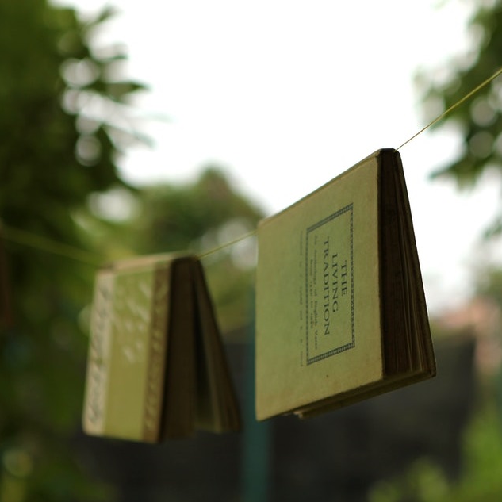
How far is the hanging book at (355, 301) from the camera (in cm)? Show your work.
Edge pixels: (348, 168), (348, 405)
Real size ~ 17.5 cm
Size in the image = 405 - 168 = 237 px
Focal length ~ 960 px
Distance = focal length * real size / size in the image = 960 * 17.5 / 237 = 70.9 cm
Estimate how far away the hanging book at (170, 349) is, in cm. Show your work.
Edge pixels: (156, 256), (156, 443)
Real size ~ 19.2 cm
Size in the image = 443 - 256 = 187 px
Distance = focal length * real size / size in the image = 960 * 19.2 / 187 = 98.6 cm
